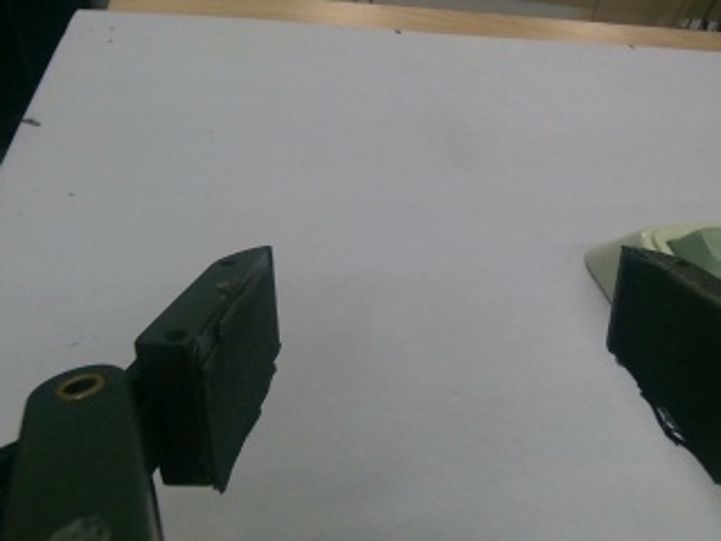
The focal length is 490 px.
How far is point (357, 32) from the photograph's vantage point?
33.2 centimetres

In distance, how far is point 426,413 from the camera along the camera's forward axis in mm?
152

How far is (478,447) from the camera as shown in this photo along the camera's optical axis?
14.5 centimetres

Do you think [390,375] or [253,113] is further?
[253,113]

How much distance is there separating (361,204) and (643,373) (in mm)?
146

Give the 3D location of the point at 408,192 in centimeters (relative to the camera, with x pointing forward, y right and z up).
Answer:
(22.3, 2.3, 3.5)

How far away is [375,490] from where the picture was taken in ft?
0.442

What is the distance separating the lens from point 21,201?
0.628 feet

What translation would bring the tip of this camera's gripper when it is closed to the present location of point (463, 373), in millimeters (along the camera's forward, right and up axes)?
(52, 17, -32)

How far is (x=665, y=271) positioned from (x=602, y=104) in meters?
0.271

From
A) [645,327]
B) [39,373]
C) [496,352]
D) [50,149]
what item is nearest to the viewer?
[645,327]

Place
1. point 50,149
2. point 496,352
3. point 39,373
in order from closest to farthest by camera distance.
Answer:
1. point 39,373
2. point 496,352
3. point 50,149

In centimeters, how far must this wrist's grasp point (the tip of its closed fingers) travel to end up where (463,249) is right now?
9.6

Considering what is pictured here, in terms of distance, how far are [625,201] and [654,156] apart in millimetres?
59

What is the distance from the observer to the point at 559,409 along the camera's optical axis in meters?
0.157

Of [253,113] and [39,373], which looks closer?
[39,373]

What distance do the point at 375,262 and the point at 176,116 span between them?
0.418ft

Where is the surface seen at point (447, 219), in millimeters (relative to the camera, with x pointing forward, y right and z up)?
(214, 39, 22)

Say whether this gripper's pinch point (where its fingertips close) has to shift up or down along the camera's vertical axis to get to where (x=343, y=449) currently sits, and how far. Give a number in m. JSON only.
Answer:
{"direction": "down", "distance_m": 0.049}

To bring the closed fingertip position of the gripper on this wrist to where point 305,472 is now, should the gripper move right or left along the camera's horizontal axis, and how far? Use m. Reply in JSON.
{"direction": "left", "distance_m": 0.033}

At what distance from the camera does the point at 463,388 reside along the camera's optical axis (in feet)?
0.521

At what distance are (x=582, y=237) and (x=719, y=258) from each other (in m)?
0.063

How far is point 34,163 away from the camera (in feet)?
0.676

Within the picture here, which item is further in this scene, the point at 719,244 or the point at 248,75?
the point at 248,75

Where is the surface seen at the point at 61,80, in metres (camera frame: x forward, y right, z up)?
(0.249, -0.145, 0.093)

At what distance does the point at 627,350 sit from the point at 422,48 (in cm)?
29.1

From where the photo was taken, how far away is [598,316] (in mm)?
187
